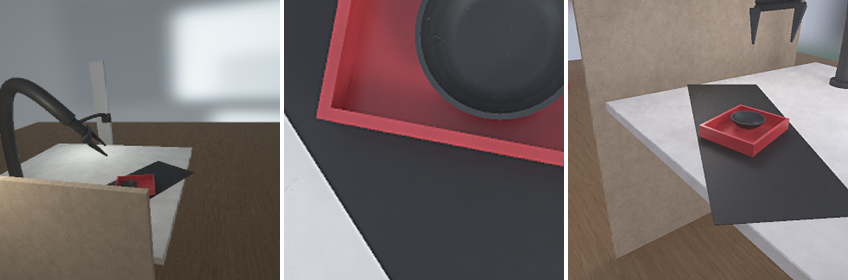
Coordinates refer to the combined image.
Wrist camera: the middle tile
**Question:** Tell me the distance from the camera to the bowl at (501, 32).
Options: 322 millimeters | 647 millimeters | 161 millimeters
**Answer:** 322 millimeters

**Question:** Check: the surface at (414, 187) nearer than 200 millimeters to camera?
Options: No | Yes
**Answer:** No

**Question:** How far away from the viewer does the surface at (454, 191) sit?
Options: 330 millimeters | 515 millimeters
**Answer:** 330 millimeters

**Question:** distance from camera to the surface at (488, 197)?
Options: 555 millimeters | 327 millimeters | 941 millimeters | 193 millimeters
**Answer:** 327 millimeters

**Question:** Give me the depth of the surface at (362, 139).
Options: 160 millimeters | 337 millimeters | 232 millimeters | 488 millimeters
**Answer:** 337 millimeters

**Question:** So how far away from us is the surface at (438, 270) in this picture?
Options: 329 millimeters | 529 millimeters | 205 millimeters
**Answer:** 329 millimeters

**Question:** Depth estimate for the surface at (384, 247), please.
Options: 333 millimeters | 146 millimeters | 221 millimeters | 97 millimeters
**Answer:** 333 millimeters

